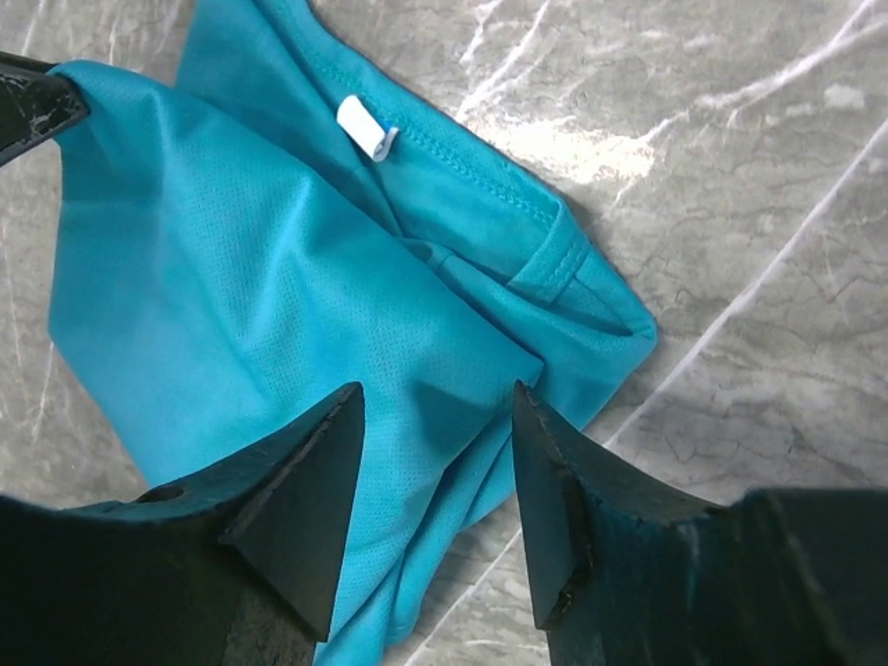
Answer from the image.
what sideways move puts the gripper in line with the cloth at (x=251, y=267)?
It comes to 6.3 cm to the left.
